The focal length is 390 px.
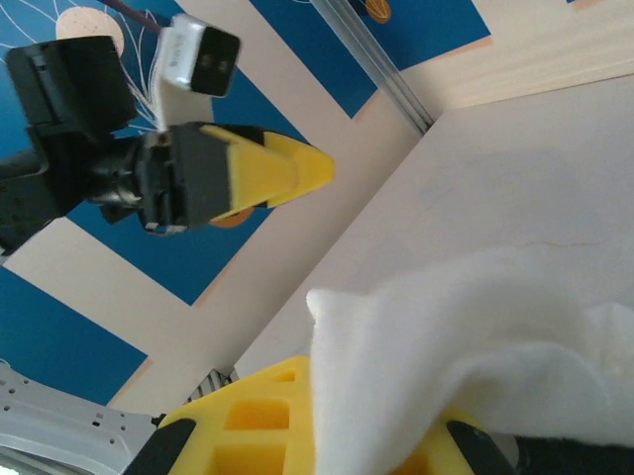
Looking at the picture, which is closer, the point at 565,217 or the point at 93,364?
the point at 565,217

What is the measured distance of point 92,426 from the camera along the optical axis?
0.424 metres

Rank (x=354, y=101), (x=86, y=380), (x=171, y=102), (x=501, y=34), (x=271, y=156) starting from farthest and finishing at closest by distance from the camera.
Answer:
(x=354, y=101), (x=86, y=380), (x=501, y=34), (x=171, y=102), (x=271, y=156)

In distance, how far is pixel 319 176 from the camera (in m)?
0.280

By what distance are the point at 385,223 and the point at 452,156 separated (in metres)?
0.170

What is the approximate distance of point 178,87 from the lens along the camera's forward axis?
0.250 metres

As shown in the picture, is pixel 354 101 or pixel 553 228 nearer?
pixel 553 228

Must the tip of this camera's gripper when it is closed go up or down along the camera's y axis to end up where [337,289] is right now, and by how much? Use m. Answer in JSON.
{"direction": "down", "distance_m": 0.057}

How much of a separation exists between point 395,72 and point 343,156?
21.4 centimetres

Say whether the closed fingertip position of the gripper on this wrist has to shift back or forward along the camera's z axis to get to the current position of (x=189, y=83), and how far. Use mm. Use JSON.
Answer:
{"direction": "forward", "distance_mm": 149}

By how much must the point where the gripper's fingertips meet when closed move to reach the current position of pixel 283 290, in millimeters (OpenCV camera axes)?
(-68, 80, 744)

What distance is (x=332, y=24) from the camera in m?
0.795

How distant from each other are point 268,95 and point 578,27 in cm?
51.2

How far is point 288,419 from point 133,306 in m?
0.741

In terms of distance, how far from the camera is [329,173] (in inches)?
11.01

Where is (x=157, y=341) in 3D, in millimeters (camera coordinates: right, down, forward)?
(-306, 202, 751)

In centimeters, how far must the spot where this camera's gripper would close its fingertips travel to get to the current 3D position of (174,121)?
21.7

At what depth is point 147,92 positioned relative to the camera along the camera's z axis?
0.684 metres

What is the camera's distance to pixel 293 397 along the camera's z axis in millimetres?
72

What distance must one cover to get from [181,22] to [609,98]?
21.84 inches

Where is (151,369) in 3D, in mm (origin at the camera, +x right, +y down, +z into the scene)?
(-320, 258, 755)

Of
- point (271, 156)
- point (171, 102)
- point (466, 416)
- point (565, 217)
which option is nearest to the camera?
point (466, 416)

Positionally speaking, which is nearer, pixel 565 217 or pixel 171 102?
pixel 171 102

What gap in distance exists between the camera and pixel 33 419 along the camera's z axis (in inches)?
15.72

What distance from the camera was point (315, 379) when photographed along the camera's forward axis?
7.7 cm

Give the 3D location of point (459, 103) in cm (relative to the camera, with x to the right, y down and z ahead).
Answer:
(29.5, -27.5, 79.2)

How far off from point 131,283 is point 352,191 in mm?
488
